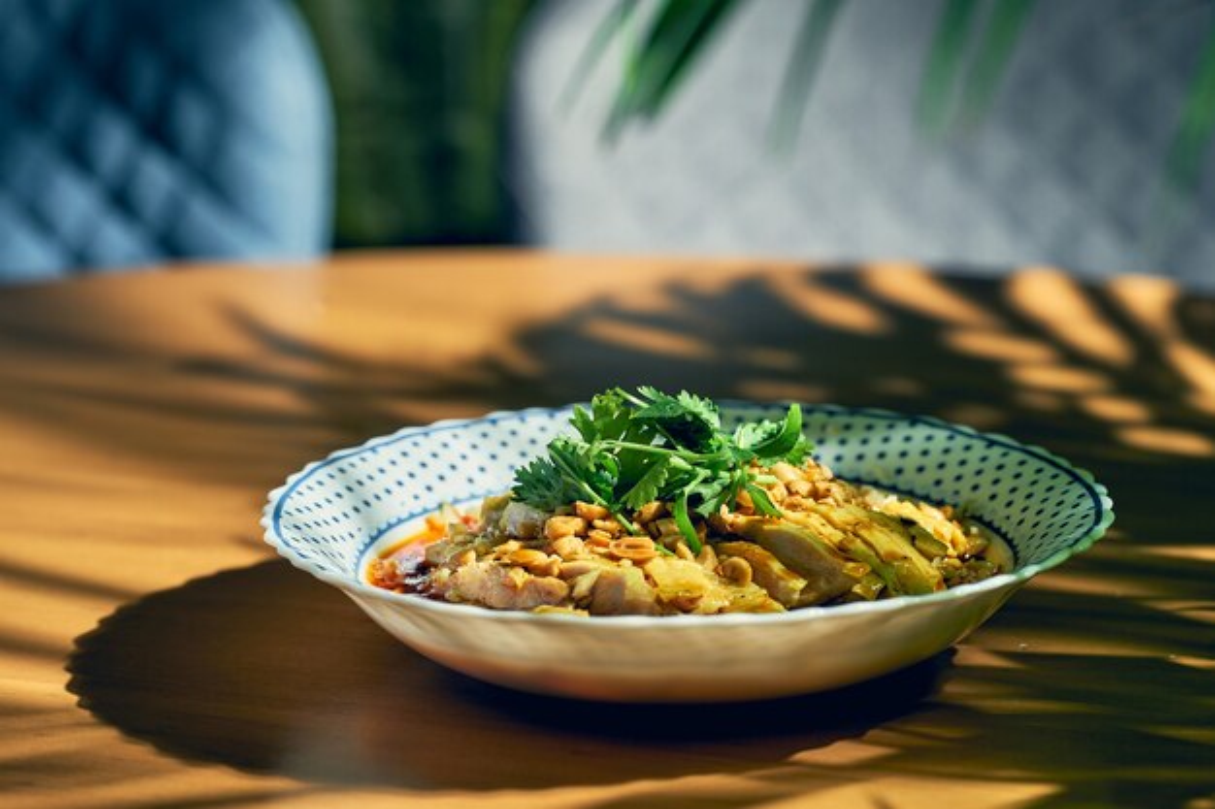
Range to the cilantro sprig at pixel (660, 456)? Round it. 72 cm
